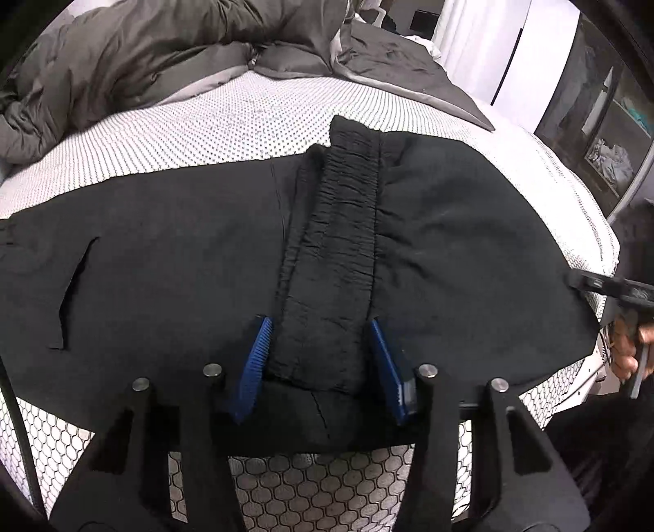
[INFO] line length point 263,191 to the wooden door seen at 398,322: can't see any wooden door
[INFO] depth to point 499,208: 18.0cm
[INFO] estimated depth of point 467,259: 16.6cm
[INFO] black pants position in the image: 164,254
